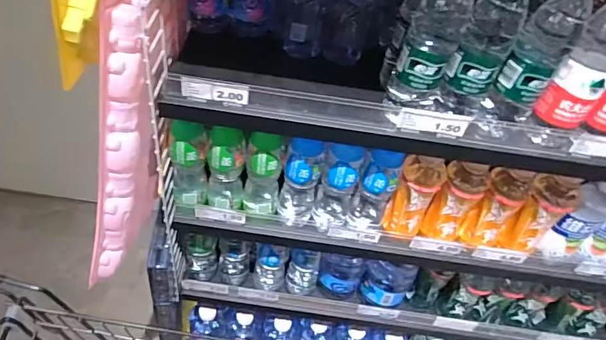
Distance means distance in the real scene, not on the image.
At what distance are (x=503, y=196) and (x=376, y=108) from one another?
0.267 meters

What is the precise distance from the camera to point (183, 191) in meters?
0.751

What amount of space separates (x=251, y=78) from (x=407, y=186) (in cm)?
30.3

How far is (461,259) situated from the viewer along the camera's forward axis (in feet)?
2.694

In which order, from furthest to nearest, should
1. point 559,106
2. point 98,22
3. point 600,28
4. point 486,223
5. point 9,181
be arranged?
point 9,181, point 486,223, point 559,106, point 600,28, point 98,22

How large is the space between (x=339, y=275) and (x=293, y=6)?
1.838 feet

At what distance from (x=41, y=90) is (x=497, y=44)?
5.354ft

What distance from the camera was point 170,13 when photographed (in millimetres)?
606

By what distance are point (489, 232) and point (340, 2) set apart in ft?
1.496

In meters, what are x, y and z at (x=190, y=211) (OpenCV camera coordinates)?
(-0.202, 0.075, 0.769)

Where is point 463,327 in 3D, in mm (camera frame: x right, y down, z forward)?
(349, 345, 994)

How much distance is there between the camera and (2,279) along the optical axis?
58.1 centimetres

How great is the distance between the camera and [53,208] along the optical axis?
1.446 m

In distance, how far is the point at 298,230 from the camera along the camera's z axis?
79.7cm

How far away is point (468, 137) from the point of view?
0.624 m

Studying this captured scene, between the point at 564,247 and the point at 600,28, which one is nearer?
the point at 600,28

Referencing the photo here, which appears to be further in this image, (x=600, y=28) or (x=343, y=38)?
(x=343, y=38)

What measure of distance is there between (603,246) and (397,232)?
33.4 centimetres

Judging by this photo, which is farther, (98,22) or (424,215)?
(424,215)

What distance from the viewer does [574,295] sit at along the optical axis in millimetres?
889

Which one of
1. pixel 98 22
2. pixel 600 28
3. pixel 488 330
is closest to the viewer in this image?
pixel 98 22

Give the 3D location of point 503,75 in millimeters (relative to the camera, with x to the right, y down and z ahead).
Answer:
(255, -122, 573)

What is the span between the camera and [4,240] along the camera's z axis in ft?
4.627
